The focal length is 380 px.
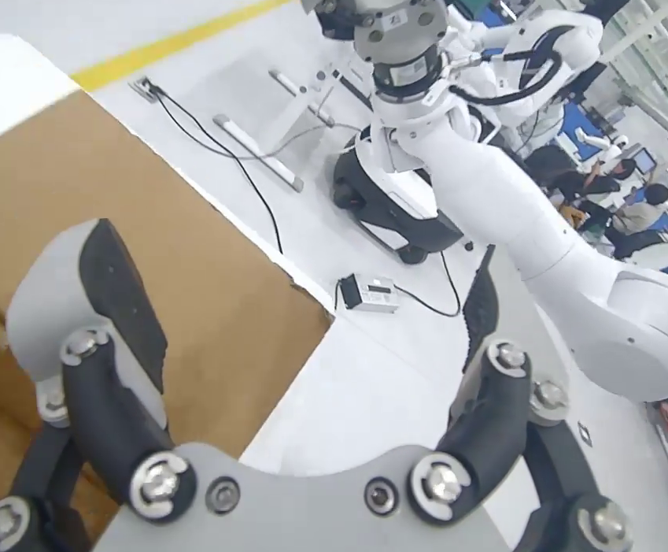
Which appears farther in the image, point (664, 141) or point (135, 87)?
point (664, 141)

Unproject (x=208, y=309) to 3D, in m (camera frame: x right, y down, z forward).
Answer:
(-0.077, 0.021, 0.228)

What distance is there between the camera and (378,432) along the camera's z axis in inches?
54.38

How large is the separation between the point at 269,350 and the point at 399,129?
0.256m

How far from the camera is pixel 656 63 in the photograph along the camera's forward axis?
574.9 centimetres

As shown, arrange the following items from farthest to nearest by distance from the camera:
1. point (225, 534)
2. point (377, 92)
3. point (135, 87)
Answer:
1. point (135, 87)
2. point (377, 92)
3. point (225, 534)

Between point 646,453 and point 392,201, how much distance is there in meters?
3.046

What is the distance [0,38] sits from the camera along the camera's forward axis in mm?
397

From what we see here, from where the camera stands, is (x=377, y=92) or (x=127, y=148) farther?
(x=377, y=92)

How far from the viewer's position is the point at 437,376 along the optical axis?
174.4 centimetres

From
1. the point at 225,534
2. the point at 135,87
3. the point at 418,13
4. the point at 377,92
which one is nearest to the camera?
the point at 225,534

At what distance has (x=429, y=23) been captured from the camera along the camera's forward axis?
0.897 feet

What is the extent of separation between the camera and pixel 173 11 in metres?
1.790

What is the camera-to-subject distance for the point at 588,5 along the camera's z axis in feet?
4.159

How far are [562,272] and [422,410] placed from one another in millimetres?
1317

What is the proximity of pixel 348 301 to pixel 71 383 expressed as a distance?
148.4 cm

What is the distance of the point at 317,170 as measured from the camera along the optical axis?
1904mm

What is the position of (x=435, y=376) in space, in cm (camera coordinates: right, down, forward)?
(43.9, 43.5, 173.1)

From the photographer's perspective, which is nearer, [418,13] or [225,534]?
[225,534]

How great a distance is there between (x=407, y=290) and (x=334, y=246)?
458 mm

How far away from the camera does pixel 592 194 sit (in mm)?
4679

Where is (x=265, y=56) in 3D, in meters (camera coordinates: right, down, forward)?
(-0.425, -1.384, 2.197)

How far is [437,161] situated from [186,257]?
27.1 centimetres
